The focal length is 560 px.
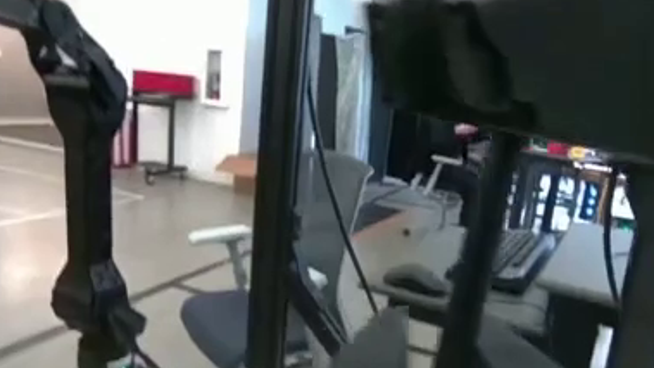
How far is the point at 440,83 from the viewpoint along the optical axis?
0.225 feet

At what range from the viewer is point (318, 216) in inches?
79.82

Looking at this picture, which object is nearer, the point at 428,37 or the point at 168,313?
the point at 428,37

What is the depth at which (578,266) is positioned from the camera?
985mm

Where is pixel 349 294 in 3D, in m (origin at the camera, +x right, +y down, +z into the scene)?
(0.081, 0.384, 1.920)

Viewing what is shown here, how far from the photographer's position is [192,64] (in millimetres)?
6106

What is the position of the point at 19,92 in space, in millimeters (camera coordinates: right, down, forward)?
(-3109, -914, 6078)

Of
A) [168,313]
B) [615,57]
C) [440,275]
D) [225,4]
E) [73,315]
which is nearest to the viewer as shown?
[615,57]

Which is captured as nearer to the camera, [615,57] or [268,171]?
[615,57]

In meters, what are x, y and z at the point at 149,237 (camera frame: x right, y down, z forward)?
(-1.323, 0.411, 4.323)

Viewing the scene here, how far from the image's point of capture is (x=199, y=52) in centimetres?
607.6

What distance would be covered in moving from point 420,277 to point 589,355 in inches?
12.72

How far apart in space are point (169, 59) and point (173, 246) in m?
2.709

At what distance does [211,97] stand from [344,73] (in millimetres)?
1549

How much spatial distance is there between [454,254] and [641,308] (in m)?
0.775

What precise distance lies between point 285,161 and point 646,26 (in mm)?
509

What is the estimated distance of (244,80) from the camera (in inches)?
236.94

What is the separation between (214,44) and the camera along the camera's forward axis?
602.0 cm

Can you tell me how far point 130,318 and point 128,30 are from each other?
5.976m

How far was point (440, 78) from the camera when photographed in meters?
0.068

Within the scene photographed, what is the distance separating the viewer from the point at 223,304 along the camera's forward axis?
202.0 centimetres

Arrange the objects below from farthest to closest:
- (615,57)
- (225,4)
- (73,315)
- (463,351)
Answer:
(225,4) > (73,315) > (463,351) > (615,57)
